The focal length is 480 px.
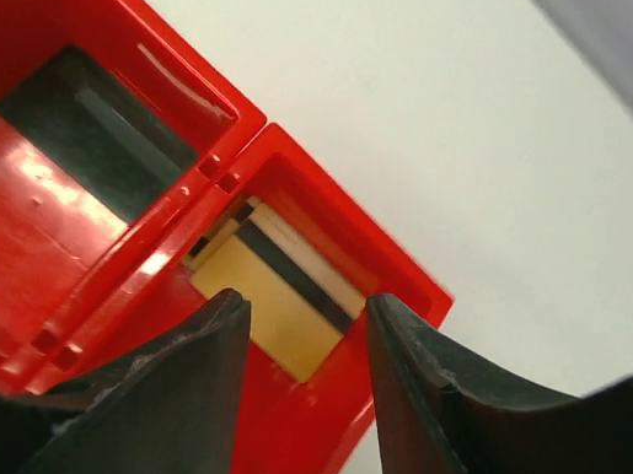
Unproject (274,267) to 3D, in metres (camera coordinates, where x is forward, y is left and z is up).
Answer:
(0.268, 0.023, -0.017)

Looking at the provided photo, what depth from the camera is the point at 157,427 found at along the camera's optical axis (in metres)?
0.064

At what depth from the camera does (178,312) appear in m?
0.258

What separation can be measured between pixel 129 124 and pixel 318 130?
11.0cm

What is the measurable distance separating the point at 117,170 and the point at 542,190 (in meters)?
0.288

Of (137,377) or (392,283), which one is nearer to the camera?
(137,377)

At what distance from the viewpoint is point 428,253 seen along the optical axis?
12.44 inches

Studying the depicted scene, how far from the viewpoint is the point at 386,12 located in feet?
1.075

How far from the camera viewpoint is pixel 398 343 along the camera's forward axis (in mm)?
99

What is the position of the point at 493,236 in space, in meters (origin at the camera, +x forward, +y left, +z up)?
(0.334, -0.123, 0.000)

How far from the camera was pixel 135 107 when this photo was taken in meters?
0.260

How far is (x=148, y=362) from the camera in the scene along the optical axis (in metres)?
0.086

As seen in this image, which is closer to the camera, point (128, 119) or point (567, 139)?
point (128, 119)

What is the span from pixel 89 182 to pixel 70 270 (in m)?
0.046

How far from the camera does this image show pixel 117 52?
0.230 meters

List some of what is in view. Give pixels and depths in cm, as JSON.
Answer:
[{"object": "red bin", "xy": [0, 256], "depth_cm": 23.4}, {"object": "gold card", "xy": [269, 312], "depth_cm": 26.6}]

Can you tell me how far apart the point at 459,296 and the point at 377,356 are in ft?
0.686

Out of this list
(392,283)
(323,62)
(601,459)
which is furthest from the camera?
(323,62)
